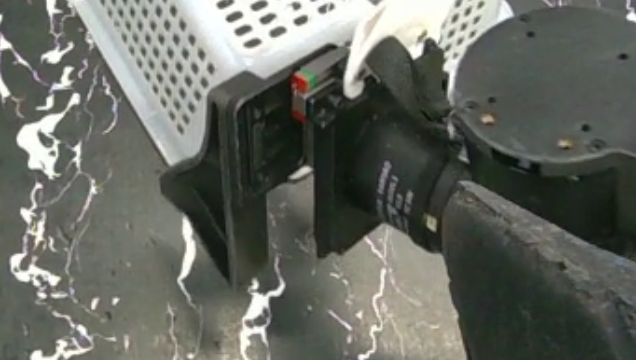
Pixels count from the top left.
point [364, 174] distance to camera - 33 centimetres
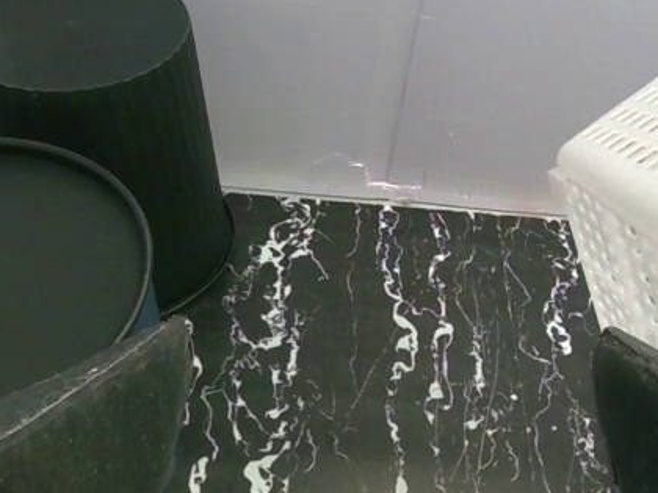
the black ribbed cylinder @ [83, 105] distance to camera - 52 centimetres
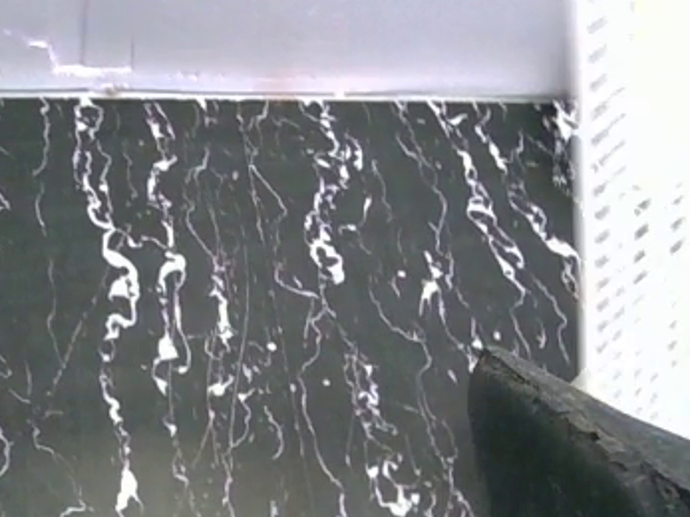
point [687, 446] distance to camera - 11 centimetres
